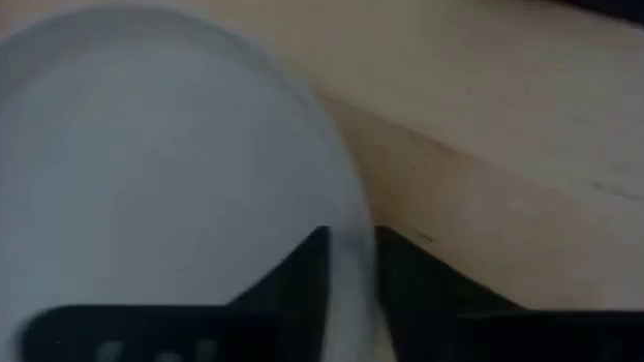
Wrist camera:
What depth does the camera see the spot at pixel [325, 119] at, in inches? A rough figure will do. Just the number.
5
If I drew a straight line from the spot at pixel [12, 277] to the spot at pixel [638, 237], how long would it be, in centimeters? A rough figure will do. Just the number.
24
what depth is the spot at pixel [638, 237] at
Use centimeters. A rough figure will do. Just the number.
10
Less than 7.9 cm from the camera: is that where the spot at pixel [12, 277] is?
no
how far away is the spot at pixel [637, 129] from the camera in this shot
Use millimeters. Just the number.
105
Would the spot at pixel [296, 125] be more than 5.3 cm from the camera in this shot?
yes
